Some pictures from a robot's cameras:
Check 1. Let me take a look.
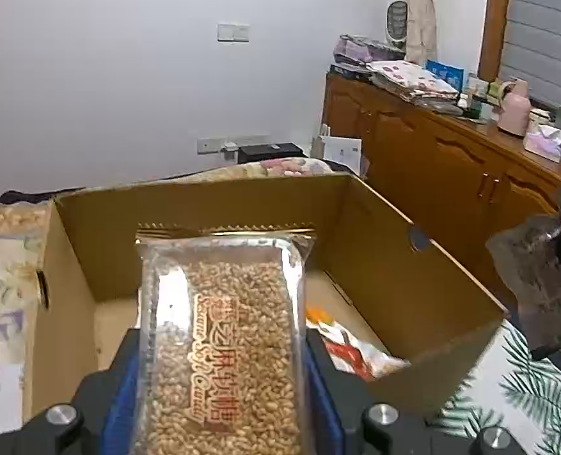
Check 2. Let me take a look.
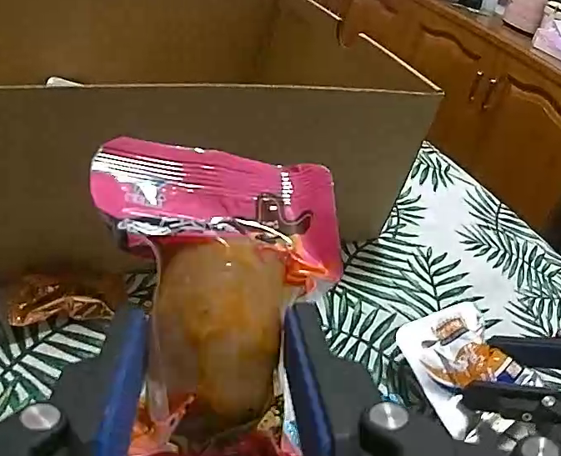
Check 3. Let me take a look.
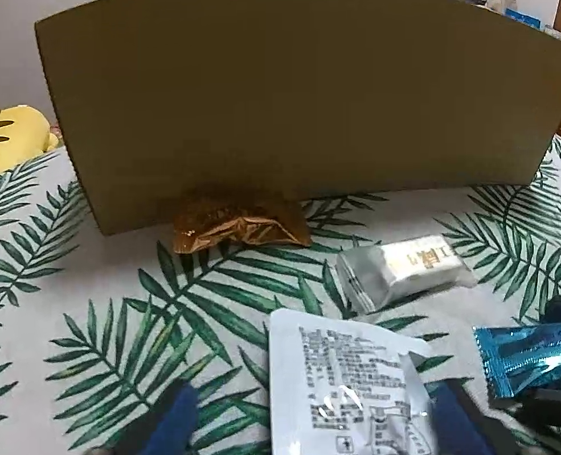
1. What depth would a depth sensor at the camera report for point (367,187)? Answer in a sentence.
Point (367,187) sits about 8 in away.
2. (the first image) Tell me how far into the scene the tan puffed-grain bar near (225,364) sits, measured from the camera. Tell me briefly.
Roughly 4 in from the viewpoint.
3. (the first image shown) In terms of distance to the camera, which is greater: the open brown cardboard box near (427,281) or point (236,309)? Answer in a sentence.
The open brown cardboard box near (427,281) is deeper.
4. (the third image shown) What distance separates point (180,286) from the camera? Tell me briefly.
Approximately 6 in.
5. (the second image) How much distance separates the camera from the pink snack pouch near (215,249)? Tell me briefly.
5 in, roughly.
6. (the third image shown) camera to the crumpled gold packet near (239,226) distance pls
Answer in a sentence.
Its depth is about 7 in.
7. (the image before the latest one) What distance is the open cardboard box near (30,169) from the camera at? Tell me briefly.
Around 8 in.
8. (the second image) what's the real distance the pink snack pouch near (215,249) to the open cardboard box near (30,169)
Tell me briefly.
Around 5 in.
